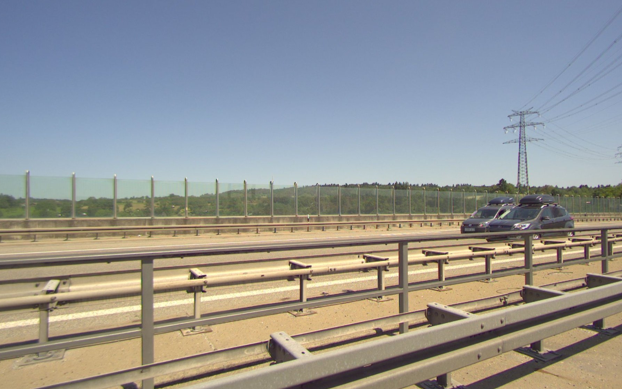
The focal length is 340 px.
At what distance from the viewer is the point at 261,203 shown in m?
58.6

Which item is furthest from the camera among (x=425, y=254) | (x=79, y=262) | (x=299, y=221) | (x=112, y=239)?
(x=299, y=221)

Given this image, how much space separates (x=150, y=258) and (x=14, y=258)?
4.65 m

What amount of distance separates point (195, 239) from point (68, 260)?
25.5ft

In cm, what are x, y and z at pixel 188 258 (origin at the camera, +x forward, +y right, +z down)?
(1046, -375, 188)

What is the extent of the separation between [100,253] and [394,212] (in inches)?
950

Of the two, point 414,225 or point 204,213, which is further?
point 414,225

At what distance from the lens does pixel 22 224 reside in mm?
18021

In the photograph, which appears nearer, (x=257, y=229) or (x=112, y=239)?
(x=112, y=239)

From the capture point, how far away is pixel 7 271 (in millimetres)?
8480

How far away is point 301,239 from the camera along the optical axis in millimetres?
17524

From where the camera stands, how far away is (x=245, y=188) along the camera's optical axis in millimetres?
24264

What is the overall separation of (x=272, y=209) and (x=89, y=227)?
1141 centimetres

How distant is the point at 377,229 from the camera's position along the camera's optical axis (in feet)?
83.8

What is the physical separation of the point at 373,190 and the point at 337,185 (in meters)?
4.05

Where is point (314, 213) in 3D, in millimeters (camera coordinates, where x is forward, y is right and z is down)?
(26977, 266, 1441)

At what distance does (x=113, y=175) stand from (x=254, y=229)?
30.2 ft

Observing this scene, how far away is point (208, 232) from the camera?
2195 centimetres

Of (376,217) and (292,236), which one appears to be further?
(376,217)

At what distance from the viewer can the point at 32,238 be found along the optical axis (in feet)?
57.4

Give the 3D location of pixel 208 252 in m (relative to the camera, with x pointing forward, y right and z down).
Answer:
(12.15, -3.64, 1.97)

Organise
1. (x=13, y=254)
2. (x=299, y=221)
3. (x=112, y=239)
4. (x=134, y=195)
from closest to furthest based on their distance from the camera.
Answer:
(x=13, y=254) → (x=112, y=239) → (x=134, y=195) → (x=299, y=221)

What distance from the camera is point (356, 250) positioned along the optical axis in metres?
12.0
